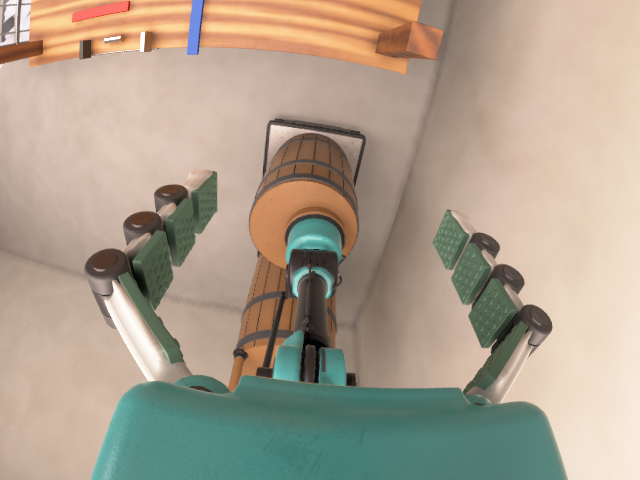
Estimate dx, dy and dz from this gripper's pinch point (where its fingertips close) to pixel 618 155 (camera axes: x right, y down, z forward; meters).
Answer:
(0.565, -0.146, 0.209)

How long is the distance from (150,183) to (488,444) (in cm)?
201.1

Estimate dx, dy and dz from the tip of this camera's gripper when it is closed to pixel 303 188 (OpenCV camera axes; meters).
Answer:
(-0.056, -0.139, 0.746)

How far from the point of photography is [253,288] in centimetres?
117.0

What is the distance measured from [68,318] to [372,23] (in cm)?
272.4

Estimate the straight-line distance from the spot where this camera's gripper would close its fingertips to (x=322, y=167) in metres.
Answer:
0.860

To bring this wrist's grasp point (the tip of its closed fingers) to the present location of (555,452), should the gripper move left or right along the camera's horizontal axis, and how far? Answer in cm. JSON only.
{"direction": "right", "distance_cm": 3.7}

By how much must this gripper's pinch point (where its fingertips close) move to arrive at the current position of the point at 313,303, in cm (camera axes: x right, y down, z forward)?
(-1.9, 13.9, 42.5)

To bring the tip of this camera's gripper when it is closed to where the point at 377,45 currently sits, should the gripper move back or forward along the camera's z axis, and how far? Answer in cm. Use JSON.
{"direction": "forward", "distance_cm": 44.4}

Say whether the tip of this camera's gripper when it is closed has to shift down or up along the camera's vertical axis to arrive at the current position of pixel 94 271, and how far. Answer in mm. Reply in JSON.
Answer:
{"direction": "down", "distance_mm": 25}

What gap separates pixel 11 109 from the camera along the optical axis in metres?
1.266

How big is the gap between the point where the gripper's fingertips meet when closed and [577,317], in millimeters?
612

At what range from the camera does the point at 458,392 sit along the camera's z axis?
0.165ft

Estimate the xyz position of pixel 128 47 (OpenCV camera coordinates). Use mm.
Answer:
(-515, -517, 579)

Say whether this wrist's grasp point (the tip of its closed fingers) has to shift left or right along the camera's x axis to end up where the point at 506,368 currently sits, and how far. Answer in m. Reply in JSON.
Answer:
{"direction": "right", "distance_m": 0.046}

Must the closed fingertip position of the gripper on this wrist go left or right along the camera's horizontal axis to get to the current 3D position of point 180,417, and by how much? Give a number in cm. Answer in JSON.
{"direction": "left", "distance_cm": 2.6}

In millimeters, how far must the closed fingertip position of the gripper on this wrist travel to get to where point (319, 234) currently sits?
684

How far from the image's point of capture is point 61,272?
2127 mm

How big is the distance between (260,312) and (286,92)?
1.065m

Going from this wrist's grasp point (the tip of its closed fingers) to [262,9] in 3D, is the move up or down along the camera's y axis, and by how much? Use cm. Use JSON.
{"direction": "up", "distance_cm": 52.5}
